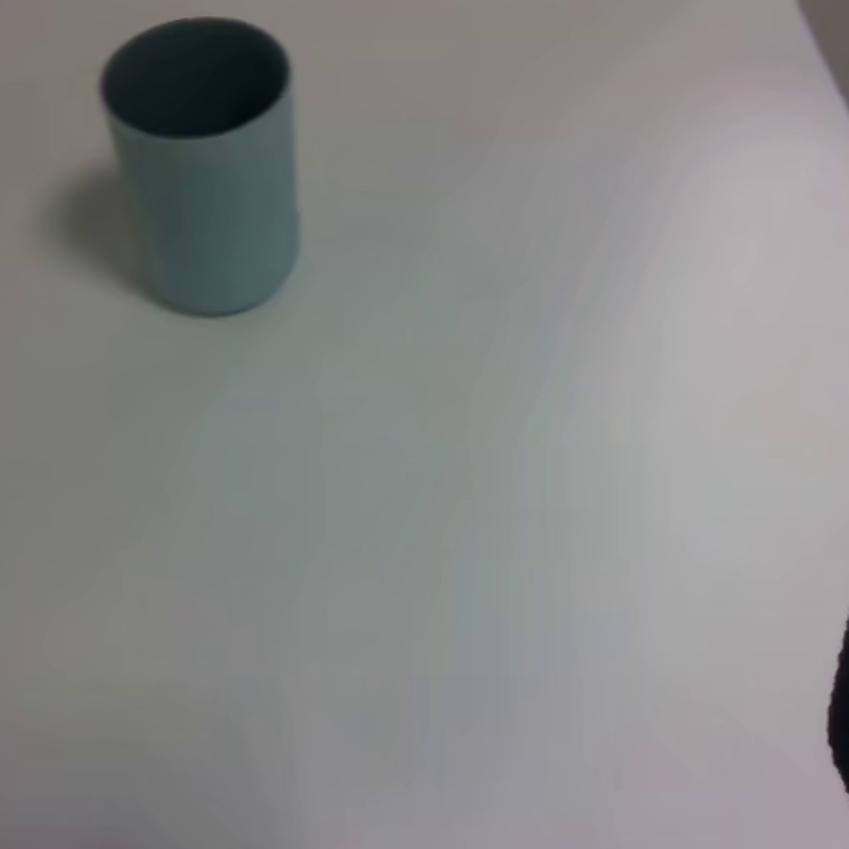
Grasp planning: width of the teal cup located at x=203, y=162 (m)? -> 0.067
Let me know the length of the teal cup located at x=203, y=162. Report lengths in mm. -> 113
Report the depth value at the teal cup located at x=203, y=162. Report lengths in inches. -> 15.0
